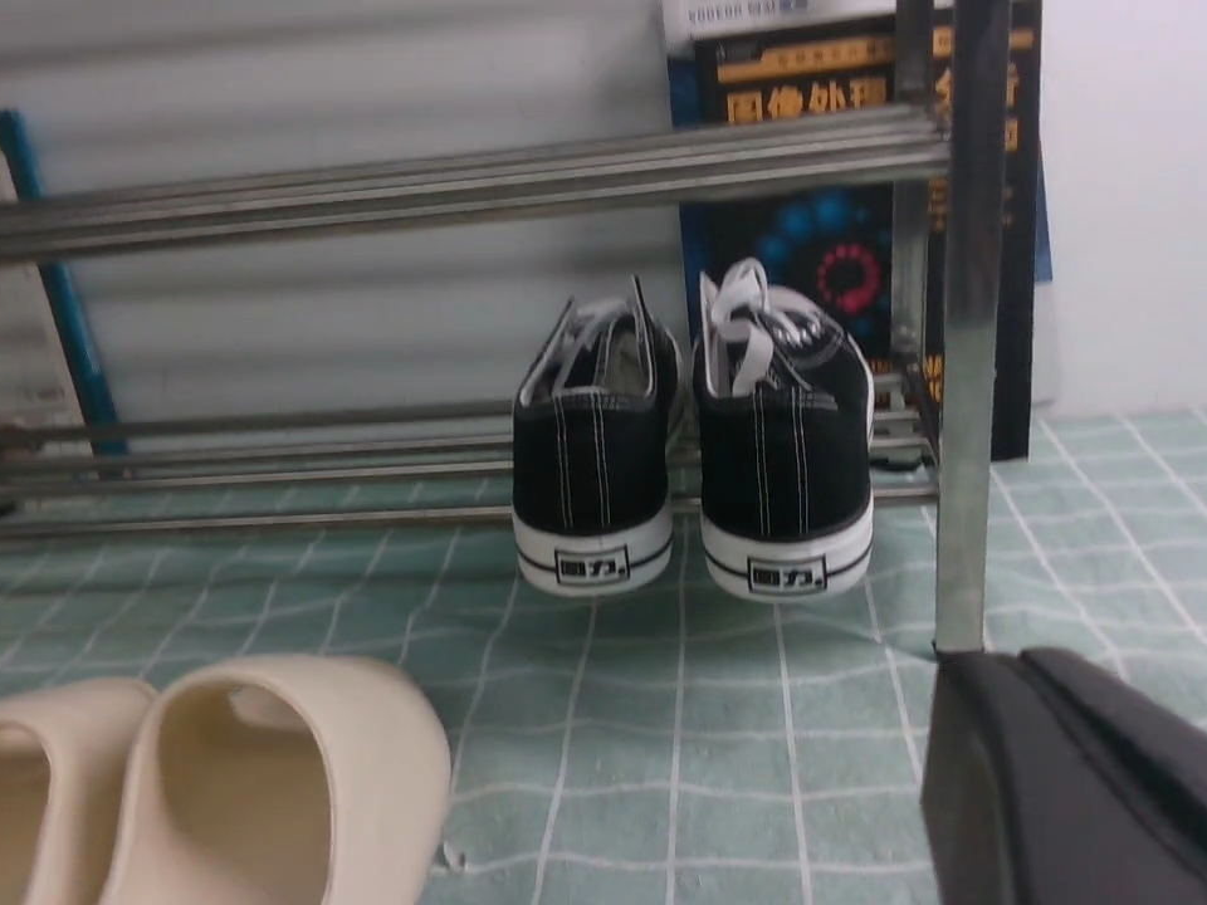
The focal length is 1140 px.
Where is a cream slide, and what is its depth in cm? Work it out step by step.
Pixel: (286, 796)
Opposite edges: (127, 780), (448, 780)
Size in the image = 448 - 127 = 321 px
Physical size ≈ 12.3 cm
Distance = focal length × physical size / size in the image = 1140 × 12.3 / 321 = 43.7 cm
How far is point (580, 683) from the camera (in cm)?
54.2
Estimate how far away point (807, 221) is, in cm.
67.4
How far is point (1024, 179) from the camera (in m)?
0.660
